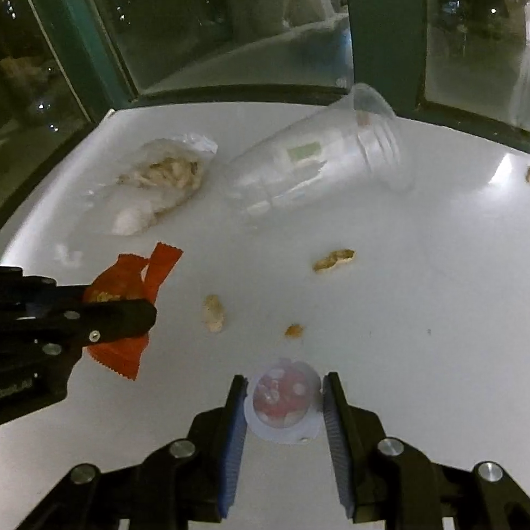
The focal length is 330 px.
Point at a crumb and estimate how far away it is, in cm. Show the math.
Location: (340, 257)
Edges: (313, 267), (354, 251)
Size in pixels = √((354 − 313)² + (267 − 251)²) = 44 px
Physical size ≈ 3.3 cm
Distance = focal length × physical size ÷ size in pixels = 330 × 3.3 ÷ 44 = 24.8 cm
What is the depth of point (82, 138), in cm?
47.2
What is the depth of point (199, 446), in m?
0.079
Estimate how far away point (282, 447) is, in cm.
17.8
